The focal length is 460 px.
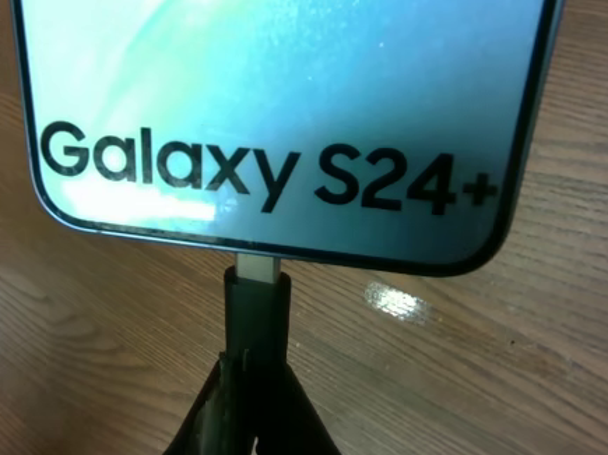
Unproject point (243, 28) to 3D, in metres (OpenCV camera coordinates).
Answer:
(-0.008, -0.027, 0.060)

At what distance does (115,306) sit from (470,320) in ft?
0.944

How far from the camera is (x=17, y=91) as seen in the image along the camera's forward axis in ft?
1.487

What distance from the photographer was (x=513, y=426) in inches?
11.40

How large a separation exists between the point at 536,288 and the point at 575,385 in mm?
60

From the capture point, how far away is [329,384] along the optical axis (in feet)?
1.071

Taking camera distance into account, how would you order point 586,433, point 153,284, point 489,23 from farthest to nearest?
point 153,284, point 586,433, point 489,23

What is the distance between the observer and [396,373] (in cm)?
31.3

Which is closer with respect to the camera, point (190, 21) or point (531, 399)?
point (190, 21)

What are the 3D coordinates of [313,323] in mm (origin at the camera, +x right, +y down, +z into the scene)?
(6, 70, 334)

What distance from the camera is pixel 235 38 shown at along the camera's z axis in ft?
0.197

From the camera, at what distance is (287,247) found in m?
0.069

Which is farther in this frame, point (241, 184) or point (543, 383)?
point (543, 383)

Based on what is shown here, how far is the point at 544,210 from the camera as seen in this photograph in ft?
0.966

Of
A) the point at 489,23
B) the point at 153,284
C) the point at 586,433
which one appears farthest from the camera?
the point at 153,284

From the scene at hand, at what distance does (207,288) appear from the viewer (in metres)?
0.363

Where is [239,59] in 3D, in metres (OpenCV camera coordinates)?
(-0.009, -0.023, 0.061)

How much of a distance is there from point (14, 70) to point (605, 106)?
0.532 m

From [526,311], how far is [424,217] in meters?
0.262

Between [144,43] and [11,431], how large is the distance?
0.493 metres

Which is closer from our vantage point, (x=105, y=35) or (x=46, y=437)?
(x=105, y=35)

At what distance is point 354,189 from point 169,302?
337 millimetres

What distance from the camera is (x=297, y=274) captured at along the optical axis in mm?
340
